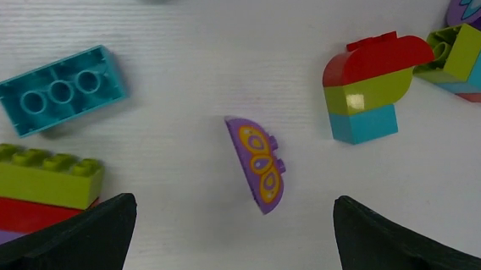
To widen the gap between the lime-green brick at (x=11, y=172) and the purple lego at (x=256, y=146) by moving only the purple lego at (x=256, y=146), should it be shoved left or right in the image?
Right.
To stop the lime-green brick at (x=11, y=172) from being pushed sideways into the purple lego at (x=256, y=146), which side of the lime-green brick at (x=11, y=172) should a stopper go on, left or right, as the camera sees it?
Right.
